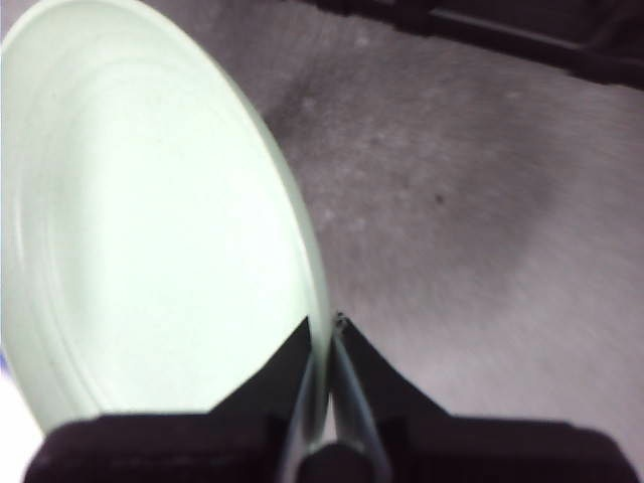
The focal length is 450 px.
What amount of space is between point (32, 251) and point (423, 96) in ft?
0.804

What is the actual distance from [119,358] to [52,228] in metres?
0.072

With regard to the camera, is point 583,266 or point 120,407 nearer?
point 120,407

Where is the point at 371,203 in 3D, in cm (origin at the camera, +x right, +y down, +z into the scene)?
(2.9, -2.5, 31.0)

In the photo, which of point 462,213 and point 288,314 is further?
point 462,213

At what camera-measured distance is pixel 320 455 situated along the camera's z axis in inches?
2.92

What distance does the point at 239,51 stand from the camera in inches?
13.58

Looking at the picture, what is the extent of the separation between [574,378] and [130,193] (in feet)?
0.859

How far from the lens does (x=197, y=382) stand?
19.0 cm

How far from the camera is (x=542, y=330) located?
275 mm

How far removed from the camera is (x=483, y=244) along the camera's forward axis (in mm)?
286

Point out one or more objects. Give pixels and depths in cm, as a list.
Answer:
- green plate (151,231): 19.4 cm

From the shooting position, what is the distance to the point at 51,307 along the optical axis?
0.762ft

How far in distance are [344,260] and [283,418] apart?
241 mm

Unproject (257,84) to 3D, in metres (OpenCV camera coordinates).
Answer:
(-0.054, -0.117, 0.340)

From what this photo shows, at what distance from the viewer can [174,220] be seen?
0.604 feet

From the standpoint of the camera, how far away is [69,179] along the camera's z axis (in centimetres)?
21.4

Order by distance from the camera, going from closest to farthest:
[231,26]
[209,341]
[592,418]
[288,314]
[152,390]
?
[288,314] < [209,341] < [152,390] < [592,418] < [231,26]
